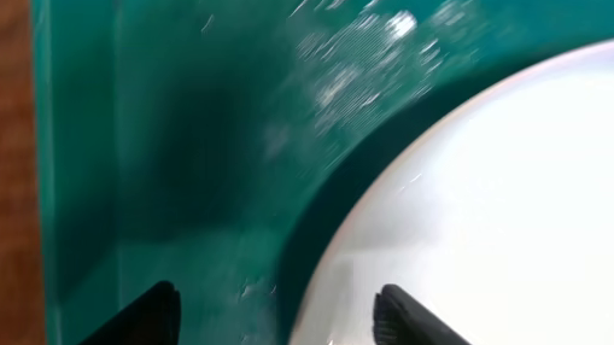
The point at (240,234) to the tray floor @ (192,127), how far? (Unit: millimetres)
34

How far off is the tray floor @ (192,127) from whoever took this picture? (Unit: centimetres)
10.9

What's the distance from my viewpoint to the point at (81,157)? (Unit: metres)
0.103

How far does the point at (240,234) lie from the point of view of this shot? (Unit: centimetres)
11.4

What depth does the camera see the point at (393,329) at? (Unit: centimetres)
8.5

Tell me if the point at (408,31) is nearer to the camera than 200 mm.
yes

